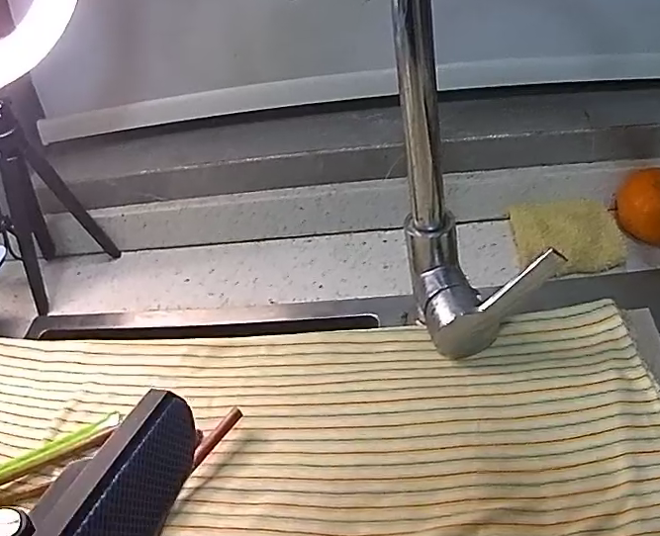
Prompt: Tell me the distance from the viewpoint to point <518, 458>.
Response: Its depth is about 32.8 centimetres.

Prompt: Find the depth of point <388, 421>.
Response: About 37.0 centimetres.

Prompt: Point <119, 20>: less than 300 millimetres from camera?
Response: no

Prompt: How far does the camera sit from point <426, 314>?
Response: About 40.6 centimetres.

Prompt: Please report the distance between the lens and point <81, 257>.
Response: The camera is 64.1 centimetres from point <81, 257>.

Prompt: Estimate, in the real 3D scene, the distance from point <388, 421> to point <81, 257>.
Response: It comes to 42.6 centimetres.

